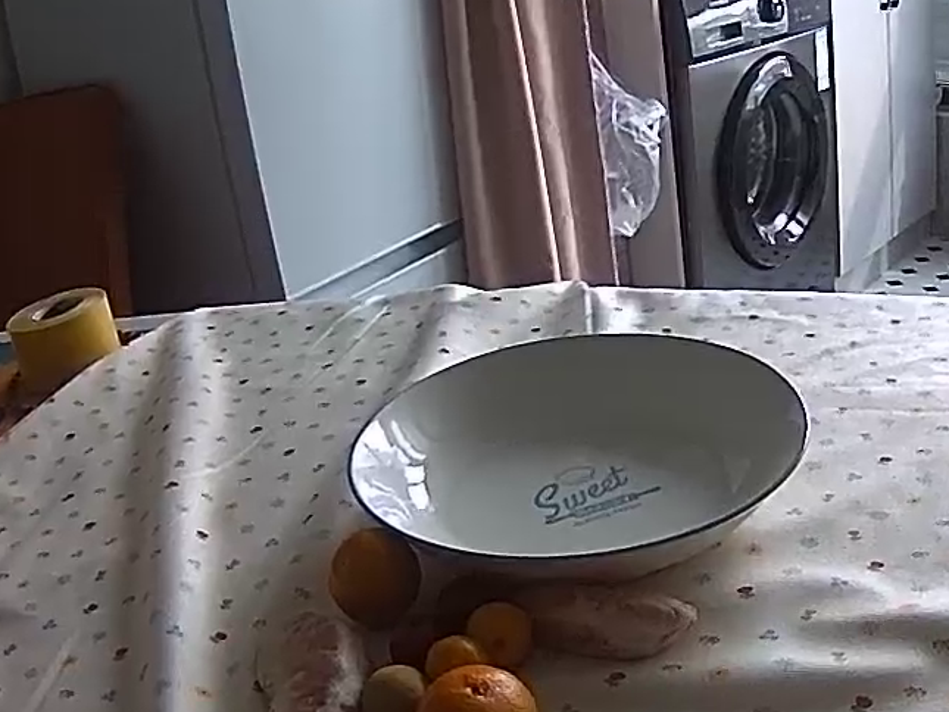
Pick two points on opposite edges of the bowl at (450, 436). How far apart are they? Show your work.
Actual size ~ 20.4 cm
Opposite edges: (349, 478), (806, 438)
Size in the image = sqrt((806 - 349)**2 + (478 - 438)**2) = 459 px
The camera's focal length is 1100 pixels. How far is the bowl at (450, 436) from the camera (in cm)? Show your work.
Distance from the camera = focal length * actual size / size in the image = 1100 * 20.4 / 459 = 48.9 cm
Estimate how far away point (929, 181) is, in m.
2.88
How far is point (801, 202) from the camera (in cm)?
222.7
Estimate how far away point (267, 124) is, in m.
1.17
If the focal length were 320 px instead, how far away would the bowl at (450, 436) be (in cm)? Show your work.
Distance from the camera = focal length * actual size / size in the image = 320 * 20.4 / 459 = 14.2 cm
